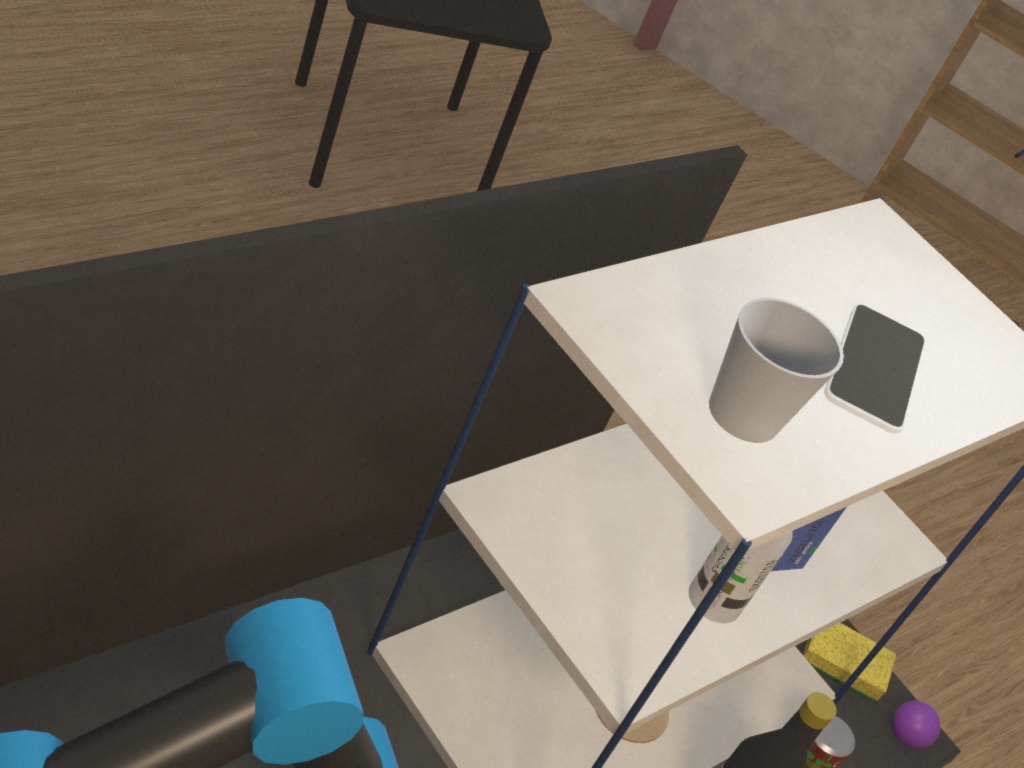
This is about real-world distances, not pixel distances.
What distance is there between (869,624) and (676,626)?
1.52m

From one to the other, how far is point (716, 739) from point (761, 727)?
0.07m

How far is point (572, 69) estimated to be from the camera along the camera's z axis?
3.95 metres

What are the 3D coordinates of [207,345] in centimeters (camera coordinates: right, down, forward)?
(-31.8, -4.0, 154.0)

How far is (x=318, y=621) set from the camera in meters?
1.18

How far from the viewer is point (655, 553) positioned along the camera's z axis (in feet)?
4.87

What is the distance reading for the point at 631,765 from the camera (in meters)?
1.63

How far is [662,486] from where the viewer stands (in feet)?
5.10

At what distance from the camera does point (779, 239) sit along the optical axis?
145.6 centimetres

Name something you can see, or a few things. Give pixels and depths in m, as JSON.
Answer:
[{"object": "cup", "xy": [763, 386], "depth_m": 1.173}, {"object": "phone", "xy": [877, 369], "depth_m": 1.340}]

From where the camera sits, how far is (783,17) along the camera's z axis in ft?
12.87

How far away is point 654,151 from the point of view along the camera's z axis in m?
3.79

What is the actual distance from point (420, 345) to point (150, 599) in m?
0.47

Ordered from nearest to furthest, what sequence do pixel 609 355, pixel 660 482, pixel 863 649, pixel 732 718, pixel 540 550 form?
pixel 609 355, pixel 540 550, pixel 660 482, pixel 732 718, pixel 863 649

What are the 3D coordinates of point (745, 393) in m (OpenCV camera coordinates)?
(0.188, 0.008, 1.188)

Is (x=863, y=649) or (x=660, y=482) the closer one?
(x=660, y=482)

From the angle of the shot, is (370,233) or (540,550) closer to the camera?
(540,550)

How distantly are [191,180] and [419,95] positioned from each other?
730 millimetres
